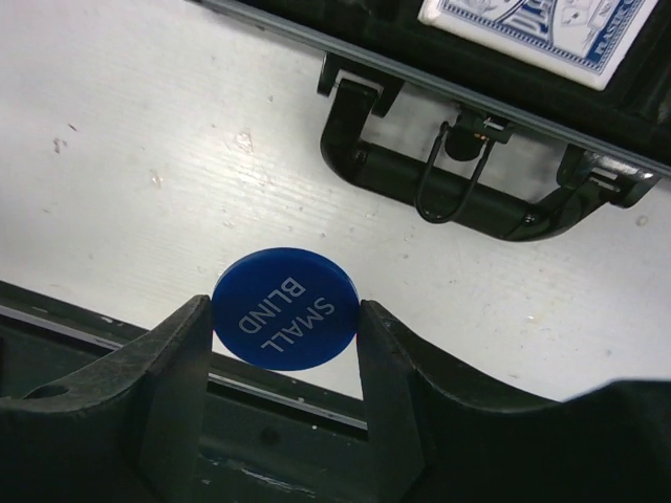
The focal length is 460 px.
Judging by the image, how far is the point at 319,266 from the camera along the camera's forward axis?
0.138 m

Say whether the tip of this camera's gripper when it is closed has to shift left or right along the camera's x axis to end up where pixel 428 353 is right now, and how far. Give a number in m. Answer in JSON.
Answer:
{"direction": "right", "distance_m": 0.036}

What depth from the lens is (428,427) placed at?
6.9 cm

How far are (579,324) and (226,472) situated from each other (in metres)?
0.274

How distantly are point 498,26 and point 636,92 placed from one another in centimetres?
7.1

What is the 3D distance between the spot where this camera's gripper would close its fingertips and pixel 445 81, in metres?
0.119

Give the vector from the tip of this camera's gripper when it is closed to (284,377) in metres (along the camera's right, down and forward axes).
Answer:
(-0.019, 0.071, 0.171)

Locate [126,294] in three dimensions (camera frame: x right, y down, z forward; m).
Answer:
(-0.142, 0.030, 0.296)

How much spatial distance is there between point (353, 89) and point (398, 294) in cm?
13.4

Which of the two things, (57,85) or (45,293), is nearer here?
(57,85)

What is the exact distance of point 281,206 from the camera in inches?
10.59

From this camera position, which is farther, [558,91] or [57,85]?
[57,85]

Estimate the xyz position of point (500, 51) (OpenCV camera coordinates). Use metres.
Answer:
(0.073, -0.090, 0.210)

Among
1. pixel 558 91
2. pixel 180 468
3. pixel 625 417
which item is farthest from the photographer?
pixel 558 91

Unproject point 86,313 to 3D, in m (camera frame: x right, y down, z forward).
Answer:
(-0.175, 0.044, 0.304)

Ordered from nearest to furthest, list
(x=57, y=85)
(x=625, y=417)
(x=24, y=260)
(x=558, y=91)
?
(x=625, y=417) < (x=558, y=91) < (x=57, y=85) < (x=24, y=260)

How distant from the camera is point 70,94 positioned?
0.247 metres

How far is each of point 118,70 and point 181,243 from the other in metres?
0.106

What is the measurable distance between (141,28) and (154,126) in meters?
0.051

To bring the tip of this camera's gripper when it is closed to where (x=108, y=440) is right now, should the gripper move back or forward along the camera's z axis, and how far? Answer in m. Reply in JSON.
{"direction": "back", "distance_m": 0.091}

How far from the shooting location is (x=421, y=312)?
0.293m

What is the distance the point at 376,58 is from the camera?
0.191 metres

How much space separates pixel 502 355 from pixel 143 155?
25.7 centimetres

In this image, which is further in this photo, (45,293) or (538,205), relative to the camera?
(45,293)

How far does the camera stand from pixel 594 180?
0.219 meters

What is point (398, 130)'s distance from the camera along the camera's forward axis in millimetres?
250

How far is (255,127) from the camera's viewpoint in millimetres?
252
